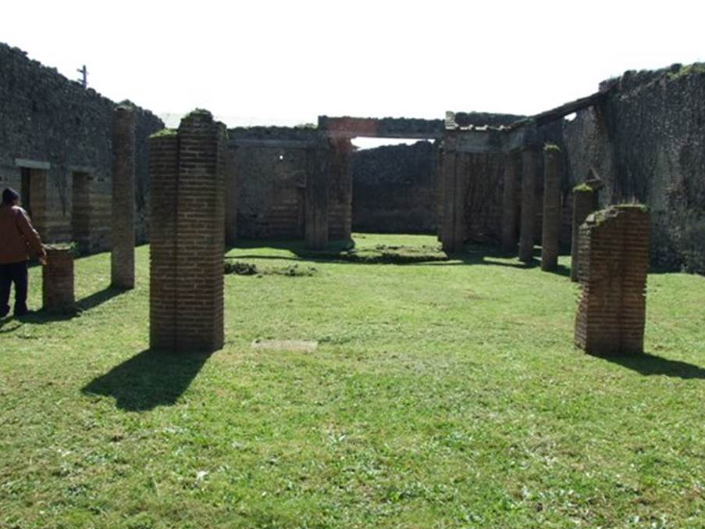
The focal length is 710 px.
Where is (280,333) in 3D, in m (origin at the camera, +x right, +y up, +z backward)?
(-0.84, -0.81, -8.39)

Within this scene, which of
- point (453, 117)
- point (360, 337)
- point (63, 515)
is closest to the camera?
point (63, 515)

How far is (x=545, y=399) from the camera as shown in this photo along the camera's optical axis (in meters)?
5.70

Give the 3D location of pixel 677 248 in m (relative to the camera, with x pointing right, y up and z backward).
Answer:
(8.16, 0.41, -17.95)

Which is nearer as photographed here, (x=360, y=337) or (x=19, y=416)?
(x=19, y=416)

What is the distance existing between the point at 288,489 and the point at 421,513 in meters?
0.75

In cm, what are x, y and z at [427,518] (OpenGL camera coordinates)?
(38, -129, -367)

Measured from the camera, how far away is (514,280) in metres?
15.3

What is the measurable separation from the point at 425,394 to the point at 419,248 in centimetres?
1548

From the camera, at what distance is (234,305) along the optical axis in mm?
10554

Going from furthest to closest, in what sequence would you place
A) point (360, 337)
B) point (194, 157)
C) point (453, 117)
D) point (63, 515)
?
point (453, 117) → point (360, 337) → point (194, 157) → point (63, 515)

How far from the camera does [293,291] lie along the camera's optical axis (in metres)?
12.2

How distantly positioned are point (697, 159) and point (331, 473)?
51.4ft

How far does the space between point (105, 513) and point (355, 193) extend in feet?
97.9

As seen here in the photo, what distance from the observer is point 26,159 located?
15.0m

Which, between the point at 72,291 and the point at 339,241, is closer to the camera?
the point at 72,291

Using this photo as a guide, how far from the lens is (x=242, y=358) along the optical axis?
6792mm

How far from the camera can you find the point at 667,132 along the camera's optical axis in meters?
18.2

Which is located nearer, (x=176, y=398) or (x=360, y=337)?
(x=176, y=398)

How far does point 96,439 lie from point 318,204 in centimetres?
1853

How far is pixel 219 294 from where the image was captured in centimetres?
720

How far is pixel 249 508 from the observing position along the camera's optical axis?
12.2 ft

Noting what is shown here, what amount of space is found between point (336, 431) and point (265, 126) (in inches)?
786
